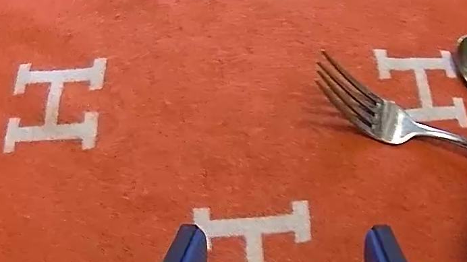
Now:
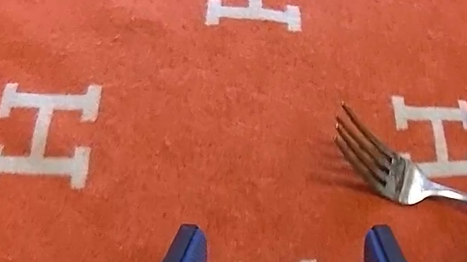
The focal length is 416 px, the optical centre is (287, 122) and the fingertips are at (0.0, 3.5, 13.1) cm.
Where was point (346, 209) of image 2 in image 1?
[333, 153]
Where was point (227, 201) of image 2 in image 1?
[222, 150]
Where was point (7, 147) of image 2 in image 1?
[23, 119]
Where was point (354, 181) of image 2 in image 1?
[340, 123]
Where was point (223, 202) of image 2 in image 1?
[218, 151]
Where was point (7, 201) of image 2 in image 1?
[25, 167]
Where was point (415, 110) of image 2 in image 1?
[397, 61]
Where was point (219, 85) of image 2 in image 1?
[212, 49]
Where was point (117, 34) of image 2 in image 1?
[118, 13]
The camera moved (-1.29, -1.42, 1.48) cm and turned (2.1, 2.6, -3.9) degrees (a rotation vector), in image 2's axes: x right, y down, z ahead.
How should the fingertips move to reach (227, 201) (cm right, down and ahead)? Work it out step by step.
Same point in image 1: (222, 150)
Lens distortion: small
With the camera's turn undone = (222, 150) rotated by (-2.1, -2.6, 3.9) degrees = (200, 160)
Shift in y = 160 - 201 = -41 px
Pixels from centre = 160 - 122 = 38 px
Depth = (focal length * move down - pixels from centre * move ahead) / shift = (416 * (-1.42) - 38 * 1.48) / (-41) = (-590.72 - 56.24) / (-41) = -646.96 / (-41) = 15.8 cm
Right of the camera = (x - centre x) * depth / focal length = (227 - 287) * 15.8 / 416 = -2.3 cm
Down from the camera = (y - centre y) * depth / focal length = (201 - 122) * 15.8 / 416 = 3.0 cm
Offset = (right, down, depth) - fingertips = (-2.3, 3.0, 15.8) - (0.0, 3.5, 13.1) = (-2.3, -0.5, 2.7) cm
Would the fingertips close on that exact spot? no
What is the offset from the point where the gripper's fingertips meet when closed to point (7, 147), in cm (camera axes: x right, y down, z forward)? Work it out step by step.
Same point in image 1: (23, 119)
Lens distortion: too large to triangulate
Estimated depth: about 14.2 cm
Right of the camera: about -11.4 cm
Down from the camera: about 1.0 cm
Offset = (right, down, depth) - fingertips = (-11.4, 1.0, 14.2) - (0.0, 3.5, 13.1) = (-11.4, -2.5, 1.1) cm
Would the fingertips close on that exact spot? no
